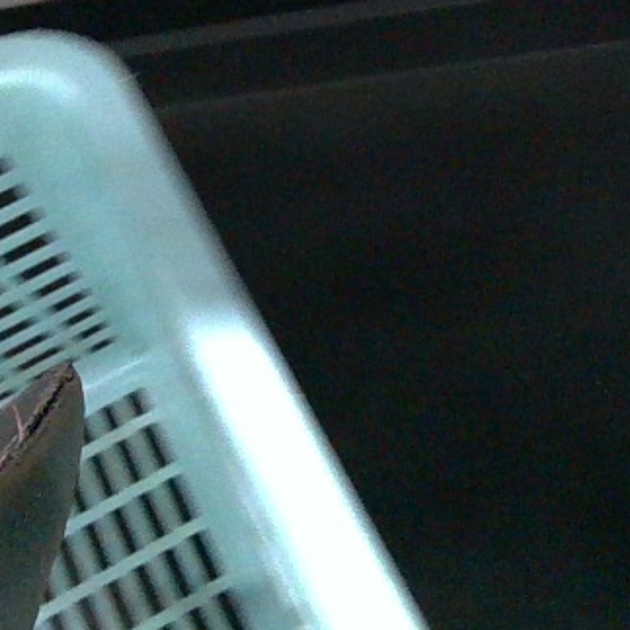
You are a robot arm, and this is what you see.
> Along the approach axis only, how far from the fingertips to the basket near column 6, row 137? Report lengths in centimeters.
14.9
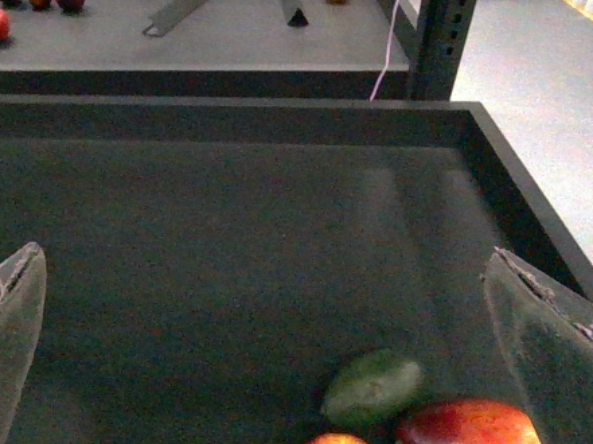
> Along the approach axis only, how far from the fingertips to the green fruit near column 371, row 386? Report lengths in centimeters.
21.9
